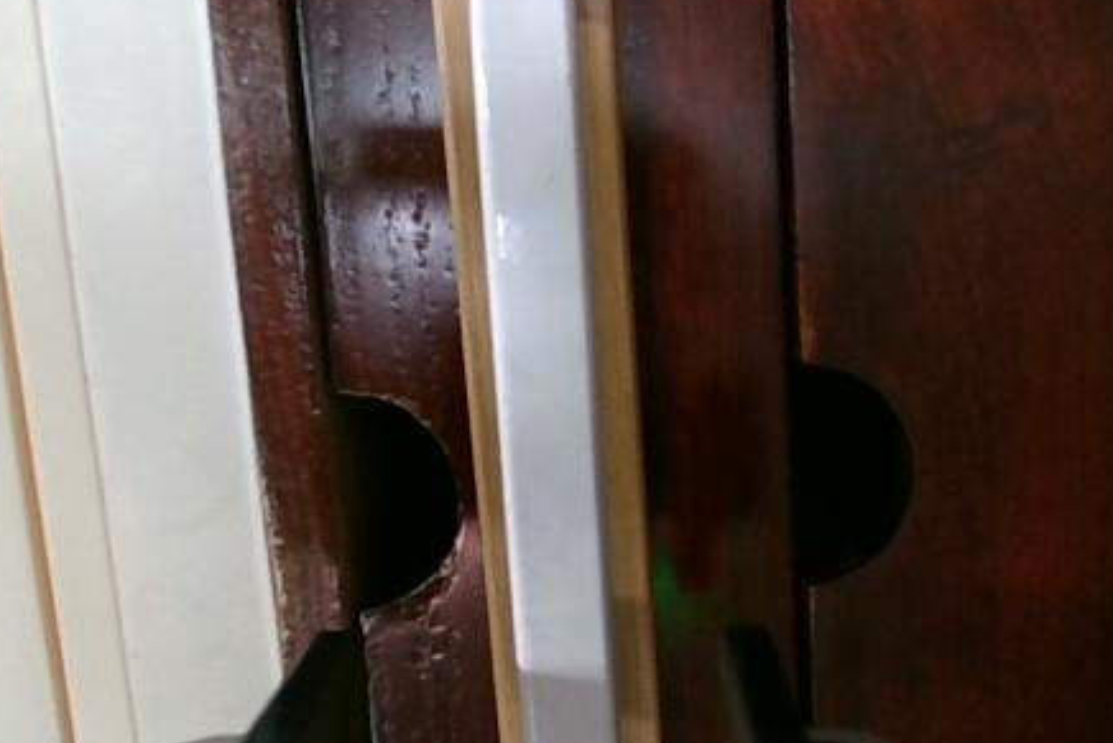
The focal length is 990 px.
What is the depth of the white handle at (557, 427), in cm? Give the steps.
Physical size: about 1.4 cm
Edges: (499, 430), (599, 425)
Size in the image = sqrt((599 - 499)^2 + (430 - 425)^2) = 100 px
Depth = focal length * physical size / size in the image = 990 * 1.4 / 100 = 13.9 cm
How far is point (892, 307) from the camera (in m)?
0.173
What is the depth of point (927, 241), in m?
0.172
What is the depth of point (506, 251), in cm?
13.9
